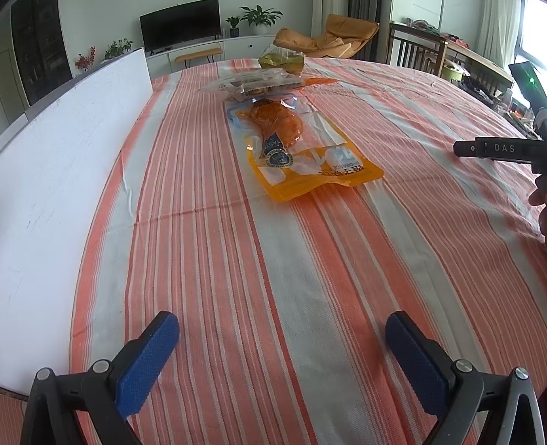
[INFO] dist pixel (338, 56) to the orange bag located at (297, 146): 179.5 centimeters
[INFO] pixel (425, 71) camera range: 149.3 centimeters
[INFO] closer to camera (the orange bag located at (297, 146) vs pixel (338, 56)): the orange bag located at (297, 146)
[INFO] pixel (226, 241) depth from viewpoint: 14.3 centimeters
[INFO] pixel (487, 269) depth: 12.0 centimeters
[INFO] depth reading for pixel (455, 357): 8.7 centimeters
[INFO] pixel (202, 429) depth from viewpoint: 7.4 centimeters
[INFO] distance from camera to pixel (381, 378): 8.7 centimeters
